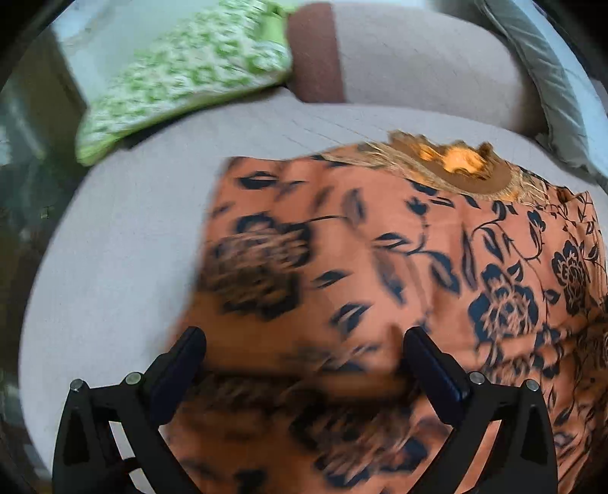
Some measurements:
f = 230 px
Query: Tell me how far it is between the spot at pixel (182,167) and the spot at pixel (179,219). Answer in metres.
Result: 0.098
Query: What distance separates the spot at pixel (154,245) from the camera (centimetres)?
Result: 18.1
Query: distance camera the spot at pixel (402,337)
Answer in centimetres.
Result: 10.8
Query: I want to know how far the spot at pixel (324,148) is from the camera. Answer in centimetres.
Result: 22.3
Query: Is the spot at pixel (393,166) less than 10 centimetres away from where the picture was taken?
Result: no
